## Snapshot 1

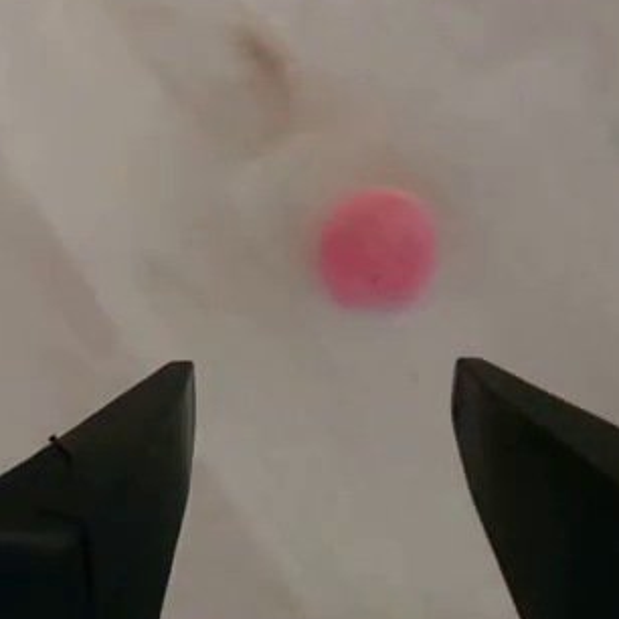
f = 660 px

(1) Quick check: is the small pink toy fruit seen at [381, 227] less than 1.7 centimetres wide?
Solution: nope
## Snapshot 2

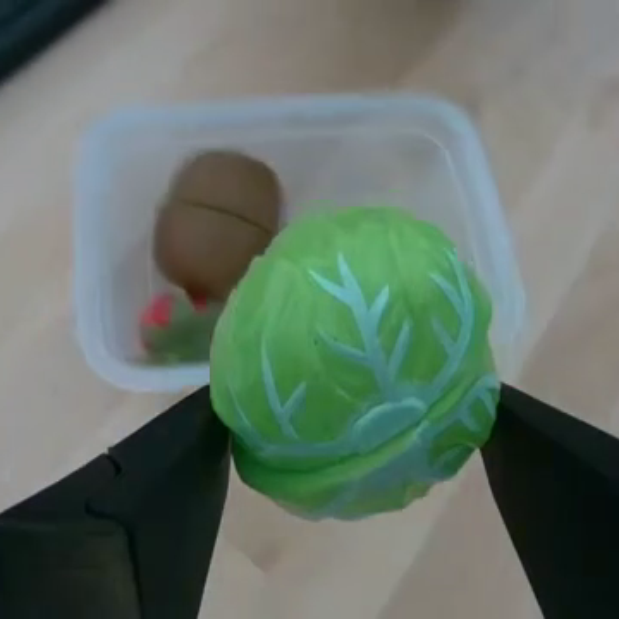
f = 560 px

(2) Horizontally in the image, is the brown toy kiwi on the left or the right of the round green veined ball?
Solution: left
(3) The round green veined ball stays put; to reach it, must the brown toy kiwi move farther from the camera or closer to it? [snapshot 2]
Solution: closer
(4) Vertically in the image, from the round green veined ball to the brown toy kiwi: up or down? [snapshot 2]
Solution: up
